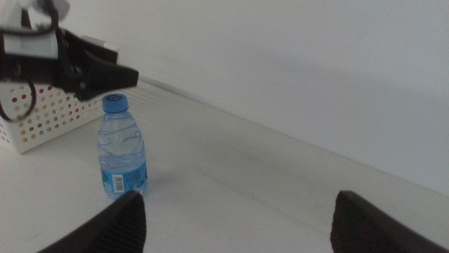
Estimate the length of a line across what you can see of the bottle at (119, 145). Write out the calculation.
Real size ≈ 6.0 cm
Edge pixels: (98, 149), (142, 141)
Apparent size = sqrt((142 - 98)^2 + (149 - 141)^2) = 45 px
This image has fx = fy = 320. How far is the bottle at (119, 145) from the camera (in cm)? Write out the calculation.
Distance = focal length * real size / apparent size = 320 * 6.0 / 45 = 42.7 cm
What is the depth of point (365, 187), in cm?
55.6
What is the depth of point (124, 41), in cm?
86.3
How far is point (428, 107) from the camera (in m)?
0.516
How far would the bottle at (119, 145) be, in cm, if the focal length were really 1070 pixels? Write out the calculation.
Distance = focal length * real size / apparent size = 1070 * 6.0 / 45 = 142.7 cm
